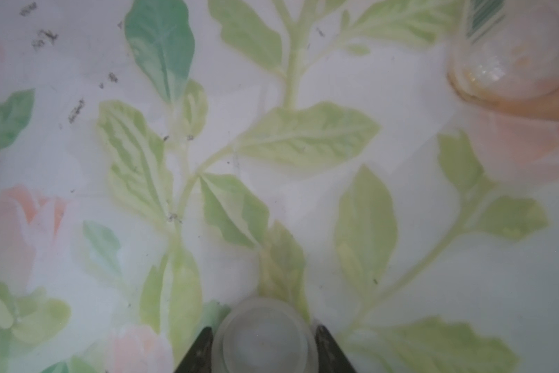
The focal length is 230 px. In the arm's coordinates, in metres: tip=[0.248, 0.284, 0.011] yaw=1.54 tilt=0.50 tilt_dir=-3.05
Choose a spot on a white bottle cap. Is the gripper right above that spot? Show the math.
White bottle cap: at (263, 349)
Going straight down, the gripper lands at: (265, 336)
Gap right in the picture ~ -0.001 m
Gap up in the picture ~ -0.004 m
Picture right, in the arm's axes = (cos(yaw), sin(yaw)) = (cos(1.54), sin(1.54)) = (0.031, 1.000)
Picture up, in the arm's axes = (-sin(yaw), cos(yaw)) = (-1.000, 0.031)
Move = gap right * picture right + gap up * picture up = -0.001 * (0.031, 1.000) + (-0.004) * (-1.000, 0.031) = (0.004, -0.001) m
New position = tip + move = (0.248, 0.284) + (0.004, -0.001) = (0.252, 0.283) m
Length of the move = sqrt(0.004**2 + (-0.001)**2) = 0.004 m
Lined up (within 0.02 m)? 0.004 < 0.02, so yes
